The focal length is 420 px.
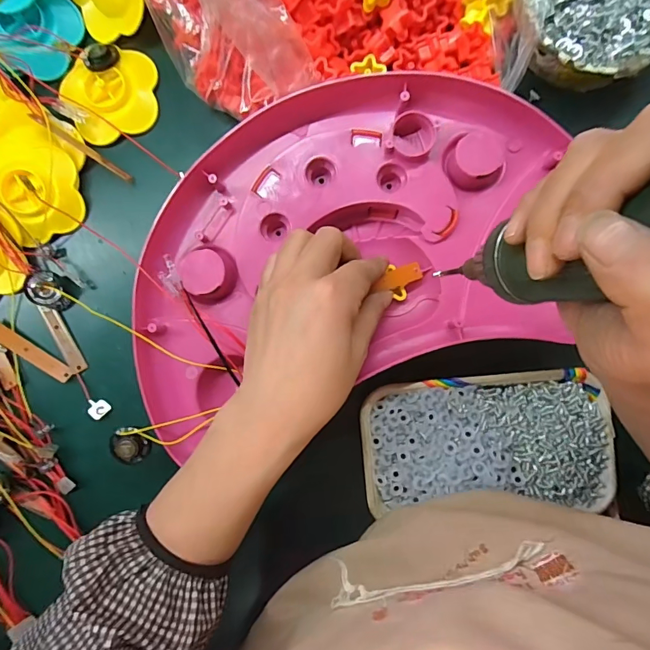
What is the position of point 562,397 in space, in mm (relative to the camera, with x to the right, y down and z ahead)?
(171, 52, 303)

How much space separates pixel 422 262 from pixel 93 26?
12.90 inches

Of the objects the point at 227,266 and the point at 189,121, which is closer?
the point at 227,266

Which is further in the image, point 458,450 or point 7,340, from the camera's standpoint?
point 7,340

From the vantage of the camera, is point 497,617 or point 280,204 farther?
point 280,204

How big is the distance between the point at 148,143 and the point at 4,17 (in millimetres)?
137

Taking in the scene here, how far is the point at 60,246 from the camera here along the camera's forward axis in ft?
1.138

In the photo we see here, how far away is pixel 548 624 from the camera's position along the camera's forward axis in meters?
0.153

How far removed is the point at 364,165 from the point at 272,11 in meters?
0.110

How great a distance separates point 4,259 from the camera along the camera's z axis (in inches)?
13.10

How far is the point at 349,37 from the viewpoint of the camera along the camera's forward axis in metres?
0.327

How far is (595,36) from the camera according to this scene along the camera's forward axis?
301 mm

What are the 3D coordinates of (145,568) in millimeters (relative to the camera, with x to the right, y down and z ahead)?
(-94, 128, 221)

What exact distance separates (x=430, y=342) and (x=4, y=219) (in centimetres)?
33.8

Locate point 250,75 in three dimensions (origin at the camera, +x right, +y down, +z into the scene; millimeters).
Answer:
(-53, -177, 299)

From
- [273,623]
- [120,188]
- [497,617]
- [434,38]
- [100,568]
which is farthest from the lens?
[120,188]

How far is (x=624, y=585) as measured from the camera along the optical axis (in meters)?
0.166

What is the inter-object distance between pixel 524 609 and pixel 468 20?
373 millimetres

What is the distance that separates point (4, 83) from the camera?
0.324 m

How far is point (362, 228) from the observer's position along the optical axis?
322 millimetres

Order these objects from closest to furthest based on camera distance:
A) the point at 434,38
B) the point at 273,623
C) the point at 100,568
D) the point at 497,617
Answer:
the point at 497,617 < the point at 100,568 < the point at 273,623 < the point at 434,38

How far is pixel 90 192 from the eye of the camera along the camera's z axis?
0.342 metres

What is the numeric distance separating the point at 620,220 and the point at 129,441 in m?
0.298
